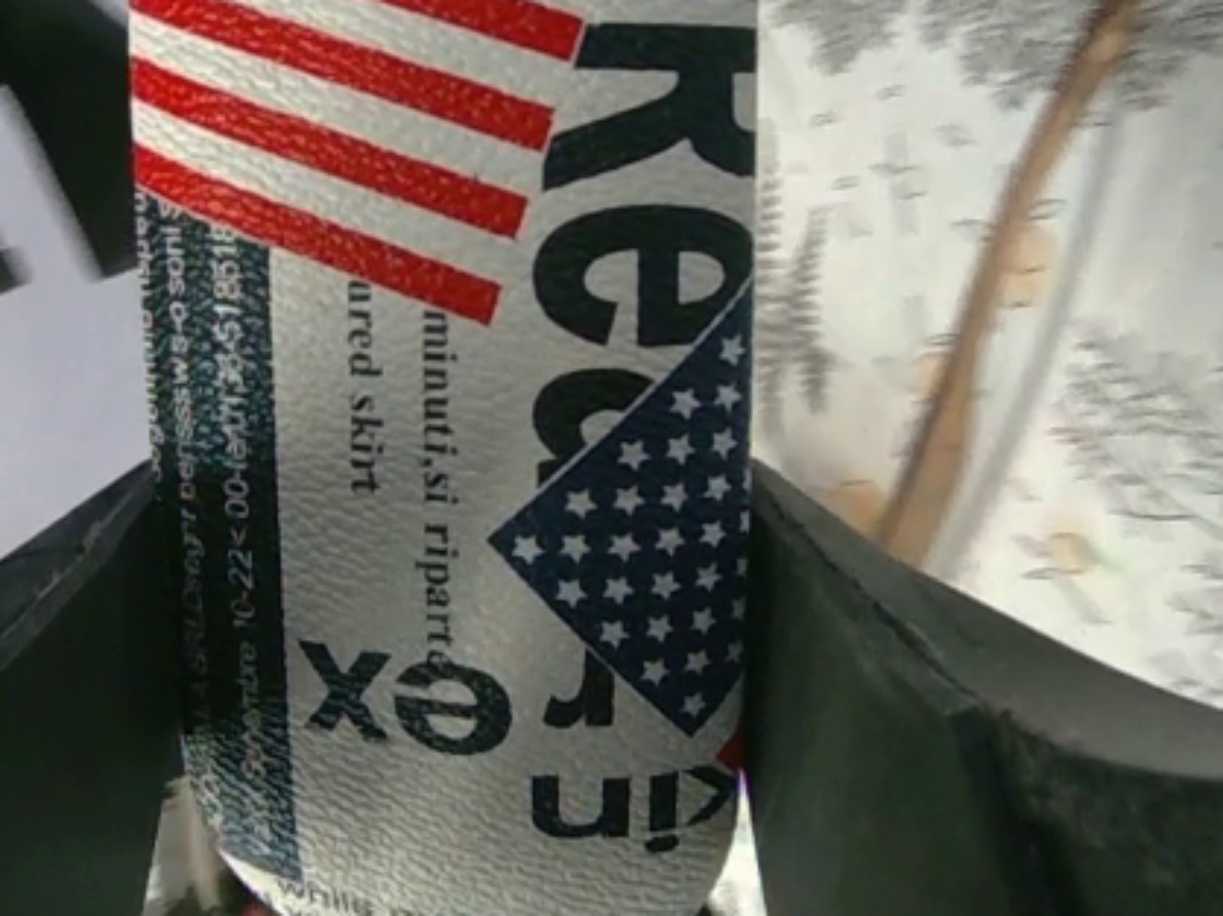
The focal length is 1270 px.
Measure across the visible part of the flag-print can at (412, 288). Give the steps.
Physical size: about 5.5 cm
Edge pixels: (141, 288), (747, 288)
Size in pixels = 747 - 141 = 606 px
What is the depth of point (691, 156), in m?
0.110
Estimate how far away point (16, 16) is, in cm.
26.7
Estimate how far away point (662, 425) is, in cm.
11.4
